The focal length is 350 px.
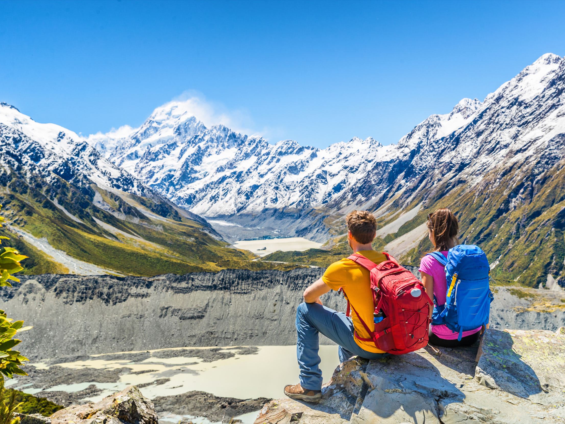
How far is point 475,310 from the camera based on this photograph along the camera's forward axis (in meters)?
7.19

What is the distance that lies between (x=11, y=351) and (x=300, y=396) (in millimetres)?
5029

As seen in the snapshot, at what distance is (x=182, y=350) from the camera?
208ft

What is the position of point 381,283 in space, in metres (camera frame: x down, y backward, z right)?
(1.27, -6.03, 1.74)

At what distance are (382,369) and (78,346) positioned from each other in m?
73.7

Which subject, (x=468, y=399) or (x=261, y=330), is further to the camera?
(x=261, y=330)

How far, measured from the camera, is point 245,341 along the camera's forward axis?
6677cm

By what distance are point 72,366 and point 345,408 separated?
66.2m

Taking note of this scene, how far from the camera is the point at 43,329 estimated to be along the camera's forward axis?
6711cm

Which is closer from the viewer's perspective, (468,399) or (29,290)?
(468,399)

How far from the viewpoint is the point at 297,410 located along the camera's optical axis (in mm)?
6817

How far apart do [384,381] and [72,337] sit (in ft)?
248

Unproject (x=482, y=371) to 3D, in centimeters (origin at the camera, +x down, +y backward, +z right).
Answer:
(309, -657, 386)

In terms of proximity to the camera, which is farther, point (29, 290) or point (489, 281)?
point (29, 290)

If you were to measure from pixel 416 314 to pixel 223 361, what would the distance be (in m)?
58.4

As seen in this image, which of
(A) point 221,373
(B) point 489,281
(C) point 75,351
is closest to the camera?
(B) point 489,281

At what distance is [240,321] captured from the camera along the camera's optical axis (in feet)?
229

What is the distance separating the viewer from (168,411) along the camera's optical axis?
131ft

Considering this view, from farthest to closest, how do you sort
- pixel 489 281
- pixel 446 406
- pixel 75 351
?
pixel 75 351 → pixel 489 281 → pixel 446 406

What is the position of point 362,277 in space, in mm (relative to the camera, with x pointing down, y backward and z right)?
(1202, -6282, 1460)

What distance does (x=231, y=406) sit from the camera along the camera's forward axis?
4005 cm

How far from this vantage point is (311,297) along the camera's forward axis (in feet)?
22.5

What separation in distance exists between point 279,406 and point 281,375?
49.2 m
